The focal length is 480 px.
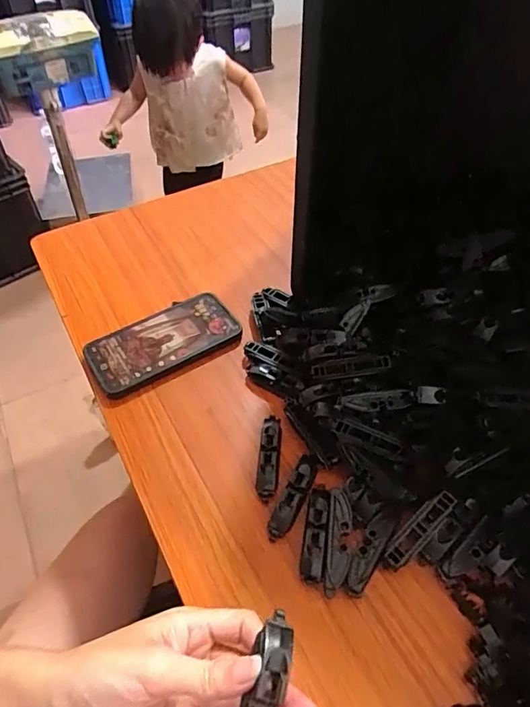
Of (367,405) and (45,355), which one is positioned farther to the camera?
(45,355)

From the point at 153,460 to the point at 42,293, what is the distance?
1.218 meters

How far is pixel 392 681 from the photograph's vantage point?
33.0cm

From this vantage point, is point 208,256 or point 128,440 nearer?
point 128,440

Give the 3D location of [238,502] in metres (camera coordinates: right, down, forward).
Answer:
(-0.023, 0.128, 0.418)

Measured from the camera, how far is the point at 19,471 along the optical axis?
1.137 m

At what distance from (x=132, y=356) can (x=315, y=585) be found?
0.291m

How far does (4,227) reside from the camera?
152.0 centimetres

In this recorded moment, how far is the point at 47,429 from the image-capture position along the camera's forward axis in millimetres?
1226

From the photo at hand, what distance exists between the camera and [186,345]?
20.63 inches

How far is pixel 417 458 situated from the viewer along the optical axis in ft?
1.352

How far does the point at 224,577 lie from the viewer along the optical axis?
38.0cm

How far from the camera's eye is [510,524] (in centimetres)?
37.4

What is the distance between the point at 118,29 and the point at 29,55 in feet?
5.160

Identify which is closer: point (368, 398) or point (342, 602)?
point (342, 602)

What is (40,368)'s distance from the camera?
1.317m

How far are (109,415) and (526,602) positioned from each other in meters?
0.384

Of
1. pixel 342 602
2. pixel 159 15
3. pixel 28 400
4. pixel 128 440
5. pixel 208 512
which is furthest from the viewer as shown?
pixel 28 400

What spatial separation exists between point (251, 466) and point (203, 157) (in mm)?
1133

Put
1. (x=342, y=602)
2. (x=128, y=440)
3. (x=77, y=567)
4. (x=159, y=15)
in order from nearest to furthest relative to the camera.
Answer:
(x=342, y=602) < (x=128, y=440) < (x=77, y=567) < (x=159, y=15)

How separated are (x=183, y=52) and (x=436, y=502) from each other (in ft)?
3.586

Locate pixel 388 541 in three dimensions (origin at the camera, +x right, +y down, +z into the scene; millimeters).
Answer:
(95, 144, 374)

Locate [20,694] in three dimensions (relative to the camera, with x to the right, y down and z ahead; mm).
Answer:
(-125, 175, 249)
